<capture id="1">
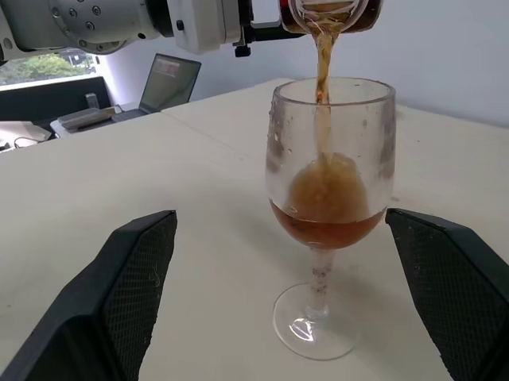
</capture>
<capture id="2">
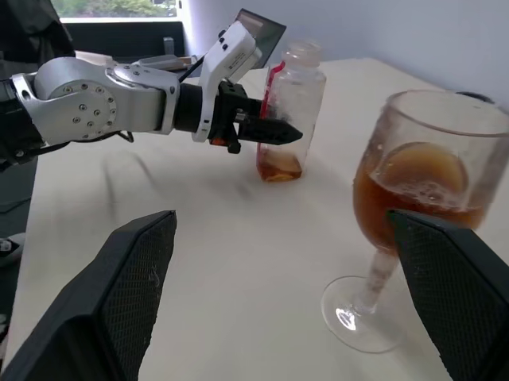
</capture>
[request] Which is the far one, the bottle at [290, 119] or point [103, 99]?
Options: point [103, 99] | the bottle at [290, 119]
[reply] the bottle at [290, 119]
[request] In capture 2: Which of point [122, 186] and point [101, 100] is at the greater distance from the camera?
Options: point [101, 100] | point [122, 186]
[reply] point [122, 186]
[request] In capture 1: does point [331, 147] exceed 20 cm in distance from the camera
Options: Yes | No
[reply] No
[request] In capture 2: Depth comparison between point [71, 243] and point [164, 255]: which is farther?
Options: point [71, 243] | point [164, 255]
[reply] point [71, 243]
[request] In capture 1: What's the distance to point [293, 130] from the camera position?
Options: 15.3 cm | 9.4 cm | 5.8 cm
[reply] 15.3 cm
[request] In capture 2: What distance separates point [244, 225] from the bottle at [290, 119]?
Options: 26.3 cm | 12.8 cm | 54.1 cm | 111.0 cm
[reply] 12.8 cm
